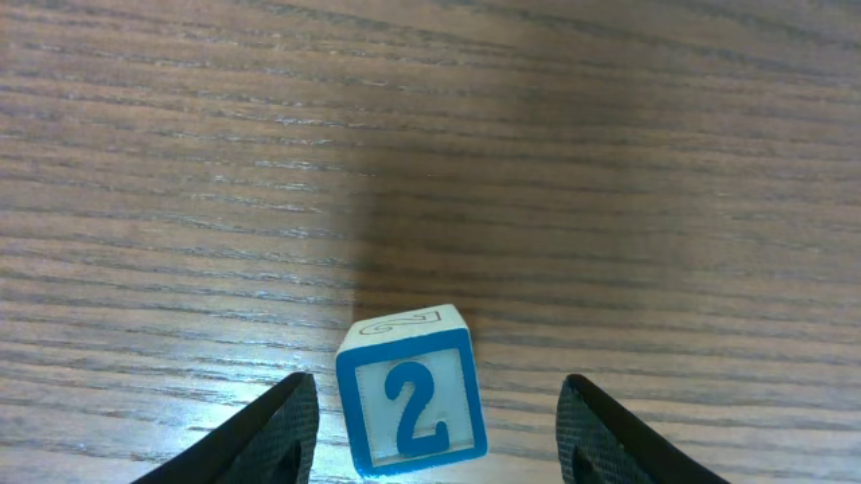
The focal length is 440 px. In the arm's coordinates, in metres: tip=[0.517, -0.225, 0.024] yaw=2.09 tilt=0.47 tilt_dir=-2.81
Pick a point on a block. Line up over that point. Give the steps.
Block: at (408, 378)
Where the gripper would land: (429, 397)
Gap right in the picture ≈ -0.005 m
Gap up in the picture ≈ 0.007 m
Picture right, in the arm's axes = (cos(yaw), sin(yaw)) = (cos(2.09), sin(2.09)) = (-0.496, 0.868)
Picture up, in the arm's axes = (-sin(yaw), cos(yaw)) = (-0.868, -0.496)
Move = gap right × picture right + gap up × picture up = -0.005 × (-0.496, 0.868) + 0.007 × (-0.868, -0.496) = (-0.004, -0.008) m
Goal = tip + move = (0.517, -0.225) + (-0.004, -0.008) = (0.513, -0.233) m
Distance to move = √((-0.004)² + (-0.008)²) = 0.009 m
Lined up before the move (within 0.02 m)? 0.009 < 0.02, so yes
